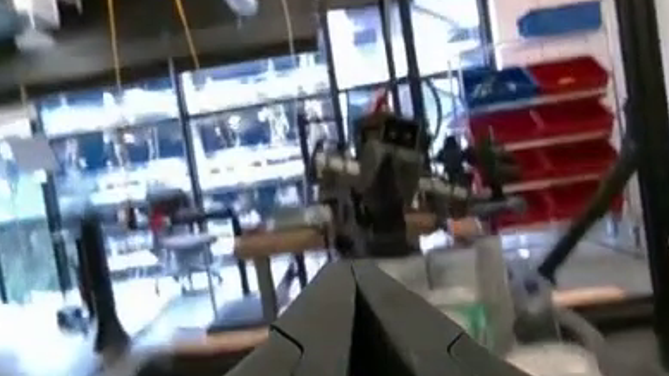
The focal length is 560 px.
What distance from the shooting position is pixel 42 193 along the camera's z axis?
14.467 feet

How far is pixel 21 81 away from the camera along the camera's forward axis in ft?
14.545

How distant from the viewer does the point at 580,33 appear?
394.3cm

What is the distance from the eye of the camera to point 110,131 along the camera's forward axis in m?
4.469

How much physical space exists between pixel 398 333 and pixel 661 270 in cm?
79.2

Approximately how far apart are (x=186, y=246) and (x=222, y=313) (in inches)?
79.71

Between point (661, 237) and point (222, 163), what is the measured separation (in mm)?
3967

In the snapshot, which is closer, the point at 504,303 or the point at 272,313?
the point at 504,303

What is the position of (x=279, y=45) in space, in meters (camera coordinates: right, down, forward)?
(-0.451, -1.155, 4.498)

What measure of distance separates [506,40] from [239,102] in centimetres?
207.8

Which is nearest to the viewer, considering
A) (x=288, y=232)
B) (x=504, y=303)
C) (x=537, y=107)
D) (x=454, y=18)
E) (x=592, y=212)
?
(x=504, y=303)

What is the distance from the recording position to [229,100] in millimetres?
4436

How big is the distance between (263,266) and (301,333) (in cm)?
217.4

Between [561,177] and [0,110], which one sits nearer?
[561,177]

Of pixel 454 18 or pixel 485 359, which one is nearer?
pixel 485 359

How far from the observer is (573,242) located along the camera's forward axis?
2.483 ft

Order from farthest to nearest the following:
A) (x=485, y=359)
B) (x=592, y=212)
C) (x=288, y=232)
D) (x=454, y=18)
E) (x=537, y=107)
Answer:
(x=454, y=18)
(x=537, y=107)
(x=288, y=232)
(x=592, y=212)
(x=485, y=359)

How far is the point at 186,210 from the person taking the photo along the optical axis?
4479 mm

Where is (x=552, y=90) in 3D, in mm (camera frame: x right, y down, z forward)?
(1348, -608, 3530)

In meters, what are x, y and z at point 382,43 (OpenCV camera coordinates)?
(0.373, -1.138, 4.425)

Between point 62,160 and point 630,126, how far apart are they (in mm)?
4548

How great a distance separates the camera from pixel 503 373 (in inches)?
2.54

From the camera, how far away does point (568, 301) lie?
0.823 meters
